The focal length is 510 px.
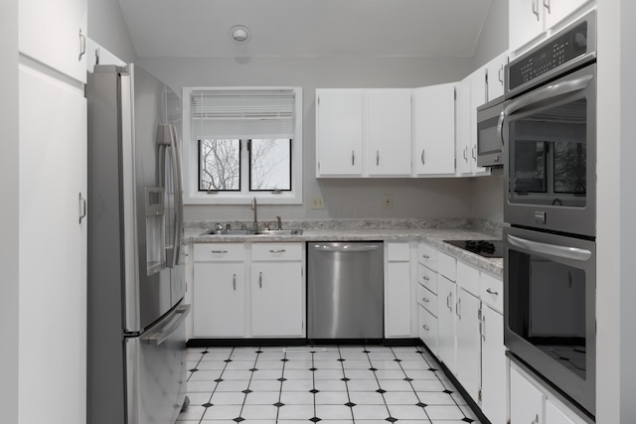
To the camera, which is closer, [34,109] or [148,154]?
[34,109]

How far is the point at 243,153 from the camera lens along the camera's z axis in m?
4.74

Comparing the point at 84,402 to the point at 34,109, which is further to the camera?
the point at 84,402

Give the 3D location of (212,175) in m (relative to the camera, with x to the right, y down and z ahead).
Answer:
(-0.98, -0.34, 4.74)

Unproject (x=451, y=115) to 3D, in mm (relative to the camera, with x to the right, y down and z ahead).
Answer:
(1027, -740, 3936)

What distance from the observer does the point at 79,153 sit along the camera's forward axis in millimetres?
1878

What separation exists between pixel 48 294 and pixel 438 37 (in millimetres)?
3771

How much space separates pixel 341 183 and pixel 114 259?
9.24ft

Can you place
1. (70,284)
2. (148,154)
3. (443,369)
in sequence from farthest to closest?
(443,369)
(148,154)
(70,284)

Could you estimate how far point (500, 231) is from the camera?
3904 mm

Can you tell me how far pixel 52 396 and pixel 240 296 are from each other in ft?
7.63

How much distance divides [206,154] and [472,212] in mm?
2490

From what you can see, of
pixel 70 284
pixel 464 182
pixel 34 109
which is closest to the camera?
pixel 34 109

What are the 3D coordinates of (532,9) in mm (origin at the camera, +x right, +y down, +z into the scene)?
(762, -721, 1822)

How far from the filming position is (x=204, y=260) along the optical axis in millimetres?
3973

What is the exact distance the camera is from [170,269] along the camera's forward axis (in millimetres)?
2416

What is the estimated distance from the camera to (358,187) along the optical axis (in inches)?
181

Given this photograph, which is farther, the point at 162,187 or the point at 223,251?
the point at 223,251

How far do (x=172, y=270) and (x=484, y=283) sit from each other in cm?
151

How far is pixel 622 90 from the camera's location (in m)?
1.19

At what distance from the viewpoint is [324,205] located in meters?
4.62

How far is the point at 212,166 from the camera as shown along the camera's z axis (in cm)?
474

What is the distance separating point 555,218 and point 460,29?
3236 mm
